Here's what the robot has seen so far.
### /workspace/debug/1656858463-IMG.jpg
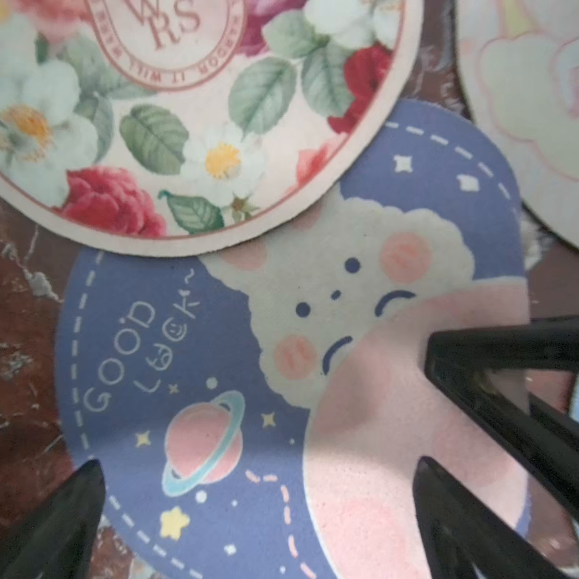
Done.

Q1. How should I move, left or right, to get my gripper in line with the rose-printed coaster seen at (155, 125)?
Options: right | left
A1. left

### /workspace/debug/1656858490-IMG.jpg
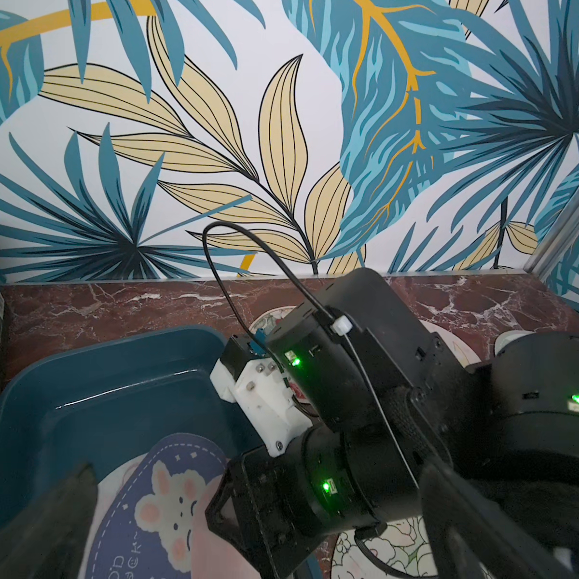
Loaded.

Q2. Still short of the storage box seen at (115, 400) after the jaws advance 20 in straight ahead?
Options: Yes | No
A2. No

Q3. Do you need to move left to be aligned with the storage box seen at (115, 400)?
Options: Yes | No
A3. Yes

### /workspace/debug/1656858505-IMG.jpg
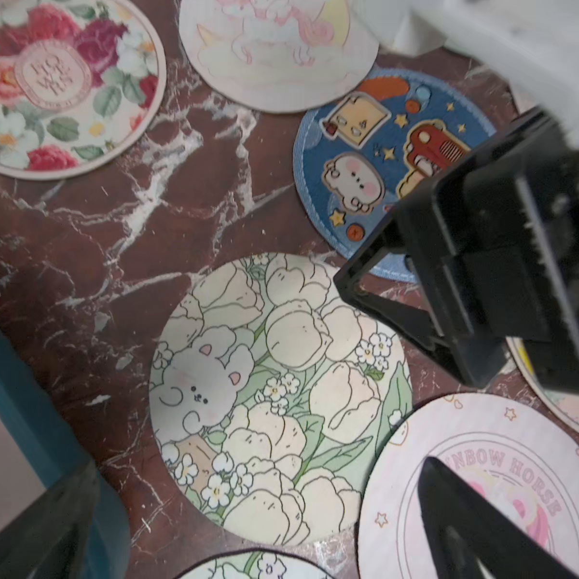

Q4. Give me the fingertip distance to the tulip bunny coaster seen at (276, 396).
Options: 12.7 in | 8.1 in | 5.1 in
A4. 5.1 in

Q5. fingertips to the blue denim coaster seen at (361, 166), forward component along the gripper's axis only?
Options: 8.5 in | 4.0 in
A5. 8.5 in

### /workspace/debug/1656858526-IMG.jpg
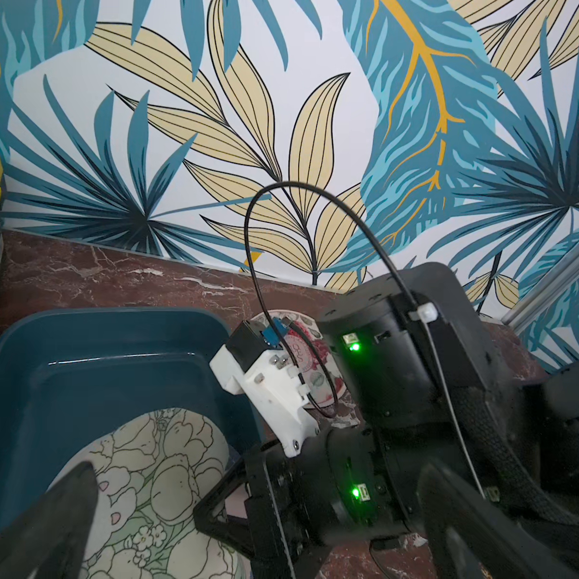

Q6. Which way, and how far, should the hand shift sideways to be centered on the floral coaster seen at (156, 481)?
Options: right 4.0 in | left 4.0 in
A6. left 4.0 in

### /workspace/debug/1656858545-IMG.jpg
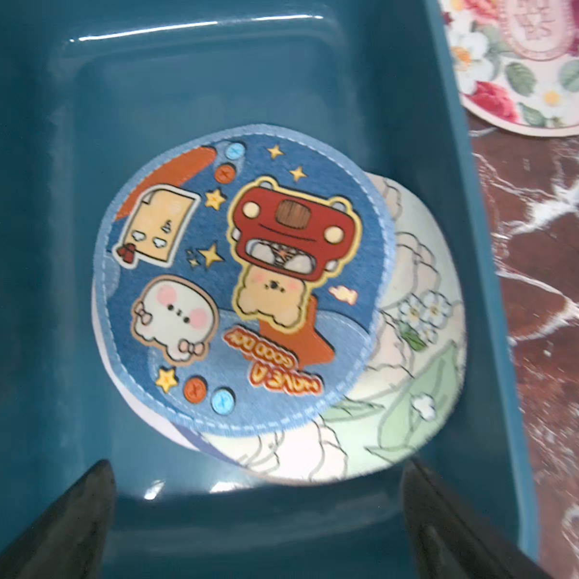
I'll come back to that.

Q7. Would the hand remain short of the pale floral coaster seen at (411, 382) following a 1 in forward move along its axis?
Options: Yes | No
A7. Yes

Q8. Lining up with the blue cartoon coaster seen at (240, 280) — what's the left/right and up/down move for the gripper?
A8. left 0.4 in, then up 0.2 in

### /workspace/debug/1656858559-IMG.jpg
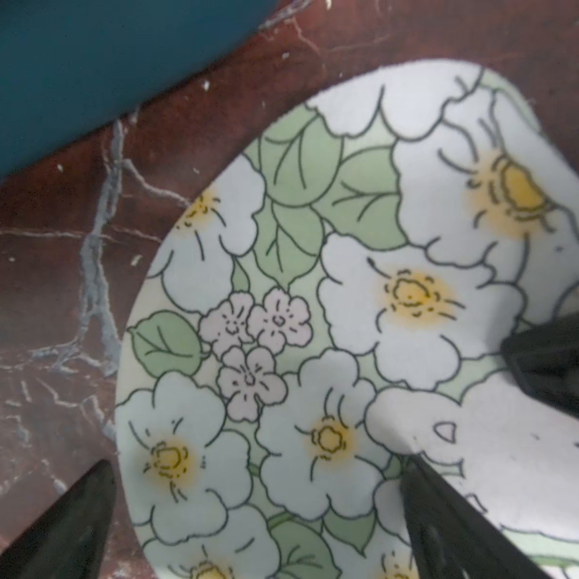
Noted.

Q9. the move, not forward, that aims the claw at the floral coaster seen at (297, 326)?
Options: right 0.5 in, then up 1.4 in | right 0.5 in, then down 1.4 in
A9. right 0.5 in, then up 1.4 in

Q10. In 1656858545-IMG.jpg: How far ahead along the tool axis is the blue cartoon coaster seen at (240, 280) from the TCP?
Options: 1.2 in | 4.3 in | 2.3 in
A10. 4.3 in

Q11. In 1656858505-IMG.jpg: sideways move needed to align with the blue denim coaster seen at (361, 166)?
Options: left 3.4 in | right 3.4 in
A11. right 3.4 in

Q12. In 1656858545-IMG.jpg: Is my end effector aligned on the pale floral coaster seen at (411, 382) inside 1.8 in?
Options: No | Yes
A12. No

